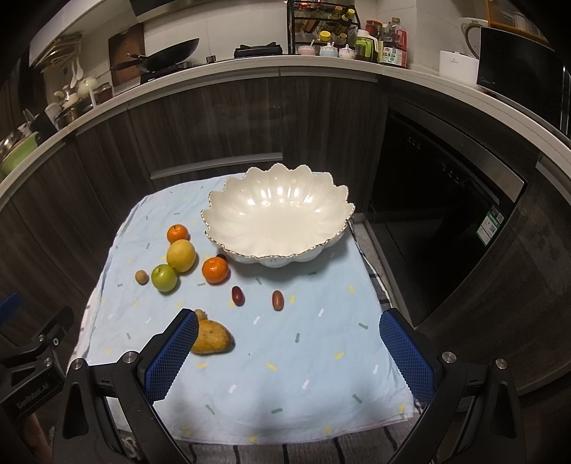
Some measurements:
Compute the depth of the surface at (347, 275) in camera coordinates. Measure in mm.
364 mm
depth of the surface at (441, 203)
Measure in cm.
49.5 cm
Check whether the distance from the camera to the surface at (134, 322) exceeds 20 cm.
yes
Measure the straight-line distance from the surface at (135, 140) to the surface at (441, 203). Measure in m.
1.112 m
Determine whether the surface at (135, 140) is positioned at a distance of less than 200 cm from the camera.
yes
